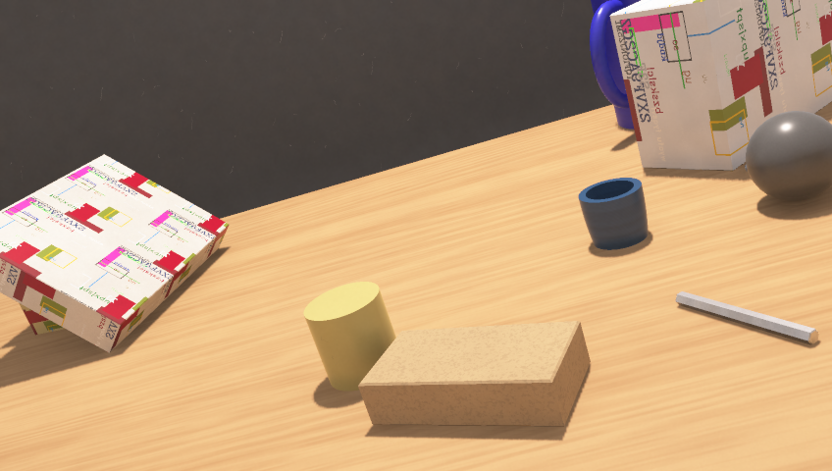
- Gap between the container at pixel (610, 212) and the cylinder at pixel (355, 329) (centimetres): 11 centimeters
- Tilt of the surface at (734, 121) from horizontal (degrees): 90°
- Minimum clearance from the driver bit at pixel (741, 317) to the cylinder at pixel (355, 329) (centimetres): 12 centimeters
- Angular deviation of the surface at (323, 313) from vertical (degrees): 90°
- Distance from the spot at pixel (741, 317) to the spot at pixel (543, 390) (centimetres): 9 centimeters
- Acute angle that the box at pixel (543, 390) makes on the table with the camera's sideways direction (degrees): 25°
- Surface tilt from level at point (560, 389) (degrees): 90°
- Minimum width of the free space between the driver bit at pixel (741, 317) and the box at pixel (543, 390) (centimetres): 5 centimeters
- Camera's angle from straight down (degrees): 71°
